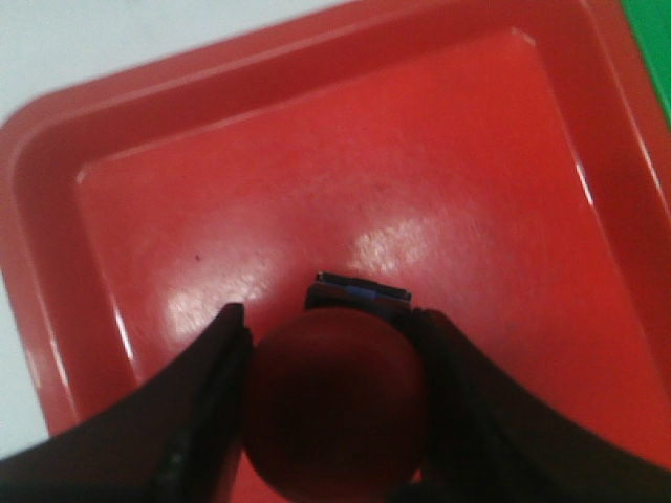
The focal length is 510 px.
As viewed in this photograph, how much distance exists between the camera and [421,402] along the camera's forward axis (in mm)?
103

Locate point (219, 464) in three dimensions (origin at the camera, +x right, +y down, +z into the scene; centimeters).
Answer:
(-2.0, 4.2, 9.1)

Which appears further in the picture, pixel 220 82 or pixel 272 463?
pixel 220 82

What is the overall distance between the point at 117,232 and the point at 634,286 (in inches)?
8.81

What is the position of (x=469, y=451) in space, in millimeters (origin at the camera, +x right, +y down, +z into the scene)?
(22, 36, 84)

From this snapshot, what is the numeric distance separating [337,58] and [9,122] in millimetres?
127

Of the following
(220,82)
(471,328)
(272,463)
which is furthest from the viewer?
(471,328)

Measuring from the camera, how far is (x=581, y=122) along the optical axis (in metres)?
0.225

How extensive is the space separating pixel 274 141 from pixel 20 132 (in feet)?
0.317

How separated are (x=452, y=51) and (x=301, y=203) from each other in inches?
3.83

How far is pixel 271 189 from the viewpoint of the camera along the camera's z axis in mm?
226

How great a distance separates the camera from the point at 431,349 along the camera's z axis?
0.355ft

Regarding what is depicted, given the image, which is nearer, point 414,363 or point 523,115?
point 414,363

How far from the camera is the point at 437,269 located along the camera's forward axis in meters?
0.226

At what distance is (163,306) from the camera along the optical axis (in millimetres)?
221

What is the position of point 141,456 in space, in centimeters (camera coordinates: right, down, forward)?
(-2.4, 2.8, 6.4)

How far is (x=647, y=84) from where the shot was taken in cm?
20.5

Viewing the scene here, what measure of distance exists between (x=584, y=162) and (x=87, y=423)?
0.722 feet

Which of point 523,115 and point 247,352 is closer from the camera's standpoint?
point 247,352

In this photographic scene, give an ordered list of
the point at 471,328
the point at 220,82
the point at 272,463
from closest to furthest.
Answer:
the point at 272,463 < the point at 220,82 < the point at 471,328

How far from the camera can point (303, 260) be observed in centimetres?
22.5

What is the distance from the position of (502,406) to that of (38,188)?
0.195 meters

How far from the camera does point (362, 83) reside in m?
0.232
